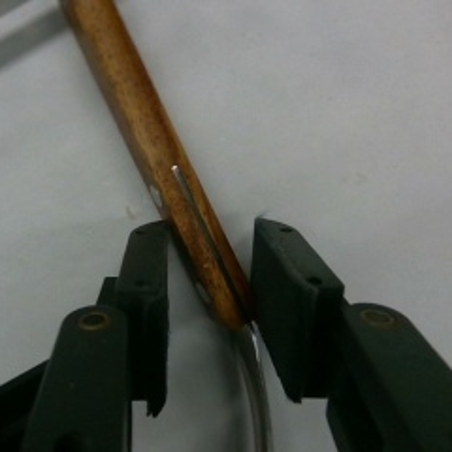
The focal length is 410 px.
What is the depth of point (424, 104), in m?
0.112
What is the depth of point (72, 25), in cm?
11.2
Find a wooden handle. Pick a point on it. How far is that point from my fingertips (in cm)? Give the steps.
Where the fingertips would meet: at (211, 253), depth: about 11.4 cm
Wooden handle: at (211, 258), depth: about 9.5 cm
Forward = object depth - fingertip depth = 9.5 - 11.4 = -1.9 cm
Right of the fingertips: about -0.1 cm
Down from the fingertips: about 0.0 cm
Straight-line distance = sqrt(forward^2 + right^2 + down^2) = sqrt((-1.9)^2 + (-0.1)^2 + 0.0^2) = 1.9 cm
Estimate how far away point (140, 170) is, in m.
0.110
